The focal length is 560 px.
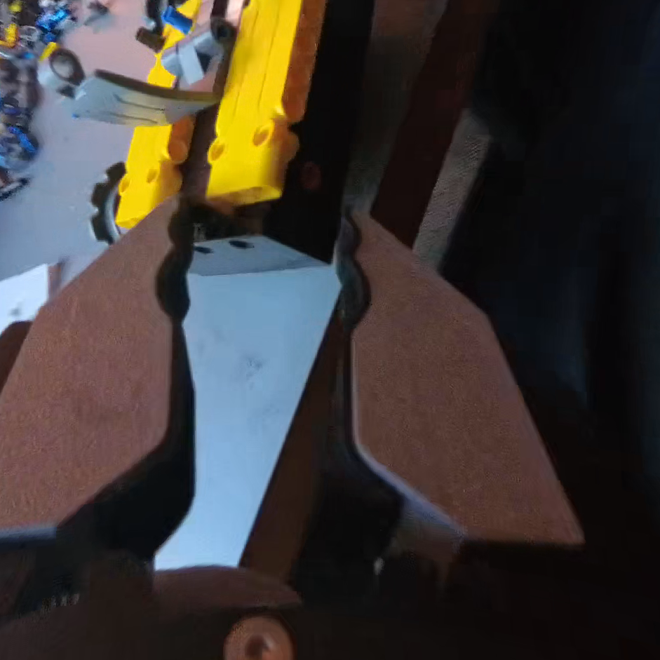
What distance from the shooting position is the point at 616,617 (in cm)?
6.4

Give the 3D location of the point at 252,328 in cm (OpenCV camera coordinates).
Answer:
(-2.7, -0.2, 18.2)

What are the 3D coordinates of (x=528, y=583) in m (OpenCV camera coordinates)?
(0.020, 0.025, 0.066)

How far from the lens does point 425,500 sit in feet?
0.234

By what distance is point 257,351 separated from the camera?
0.588ft

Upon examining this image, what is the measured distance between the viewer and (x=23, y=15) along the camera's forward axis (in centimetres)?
32.6

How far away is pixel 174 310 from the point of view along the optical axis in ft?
0.335

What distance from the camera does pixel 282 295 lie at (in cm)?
17.9

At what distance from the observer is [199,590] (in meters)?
0.121

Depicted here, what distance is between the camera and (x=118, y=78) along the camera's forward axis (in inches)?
4.62

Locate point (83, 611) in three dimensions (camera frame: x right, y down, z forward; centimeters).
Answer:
(-2.4, 2.6, 5.4)

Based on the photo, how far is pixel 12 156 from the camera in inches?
11.11
